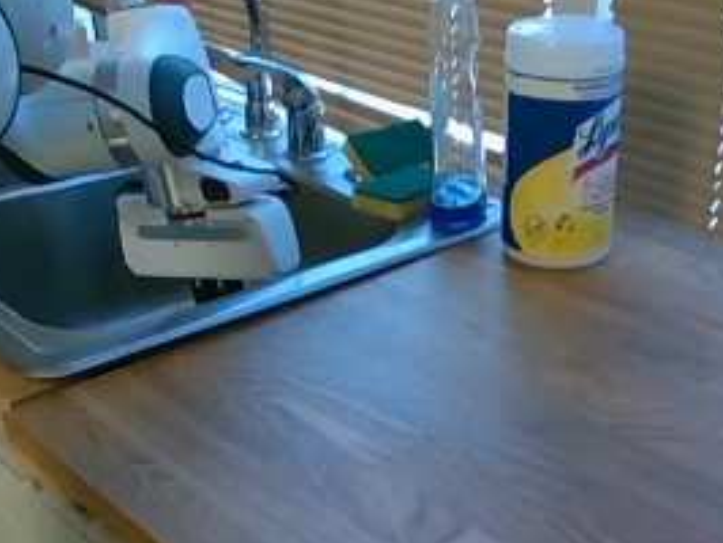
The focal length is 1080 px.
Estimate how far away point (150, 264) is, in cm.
107.9
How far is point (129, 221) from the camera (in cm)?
106.6
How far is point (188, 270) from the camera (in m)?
1.056
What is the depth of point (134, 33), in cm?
90.7
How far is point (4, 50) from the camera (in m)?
0.529
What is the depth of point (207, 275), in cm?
104.8
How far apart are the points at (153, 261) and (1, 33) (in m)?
0.554
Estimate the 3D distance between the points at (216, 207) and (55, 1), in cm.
33.2
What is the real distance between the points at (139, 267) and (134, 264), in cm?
0.7
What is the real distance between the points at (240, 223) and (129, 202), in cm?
14.6
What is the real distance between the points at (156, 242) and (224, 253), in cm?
8.6
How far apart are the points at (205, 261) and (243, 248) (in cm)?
5.4
